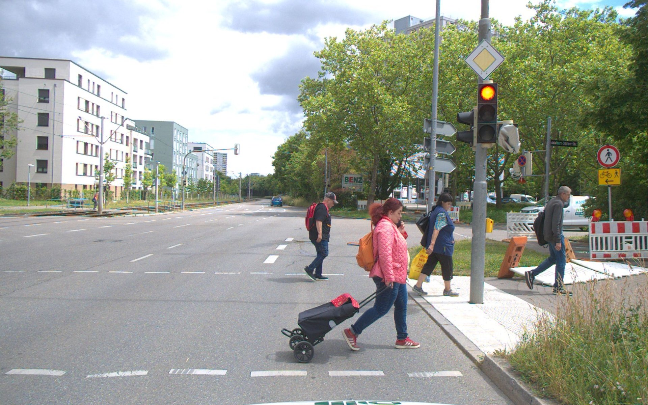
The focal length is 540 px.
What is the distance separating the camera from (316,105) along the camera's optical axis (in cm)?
4106

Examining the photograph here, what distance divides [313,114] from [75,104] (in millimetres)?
42817

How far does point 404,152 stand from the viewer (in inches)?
1723

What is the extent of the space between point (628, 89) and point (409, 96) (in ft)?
84.9

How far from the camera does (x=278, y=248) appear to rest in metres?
15.9

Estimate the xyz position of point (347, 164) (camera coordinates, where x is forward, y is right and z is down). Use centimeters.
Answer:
(5942, 195, -364)

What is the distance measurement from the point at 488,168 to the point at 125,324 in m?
51.7

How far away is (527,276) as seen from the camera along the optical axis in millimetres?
9281

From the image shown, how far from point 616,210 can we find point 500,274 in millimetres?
11164

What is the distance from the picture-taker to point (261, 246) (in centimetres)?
1626

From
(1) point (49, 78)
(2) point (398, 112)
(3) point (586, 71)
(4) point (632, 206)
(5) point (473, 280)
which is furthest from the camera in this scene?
(1) point (49, 78)

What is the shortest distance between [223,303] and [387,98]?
3420cm

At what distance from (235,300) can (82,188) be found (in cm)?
7597

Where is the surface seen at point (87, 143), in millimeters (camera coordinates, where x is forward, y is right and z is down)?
(77905, -34581, -7526)

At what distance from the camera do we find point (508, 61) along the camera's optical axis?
7.65 meters

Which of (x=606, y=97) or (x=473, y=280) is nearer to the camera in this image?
(x=473, y=280)

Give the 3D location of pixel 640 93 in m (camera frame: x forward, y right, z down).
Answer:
(16.59, 9.47, -3.06)

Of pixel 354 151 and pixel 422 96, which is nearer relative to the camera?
pixel 422 96

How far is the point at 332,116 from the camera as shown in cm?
4198

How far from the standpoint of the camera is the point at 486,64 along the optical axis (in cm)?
783

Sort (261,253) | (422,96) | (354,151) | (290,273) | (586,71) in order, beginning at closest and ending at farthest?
1. (290,273)
2. (261,253)
3. (586,71)
4. (422,96)
5. (354,151)

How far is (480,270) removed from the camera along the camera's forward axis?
1126 cm
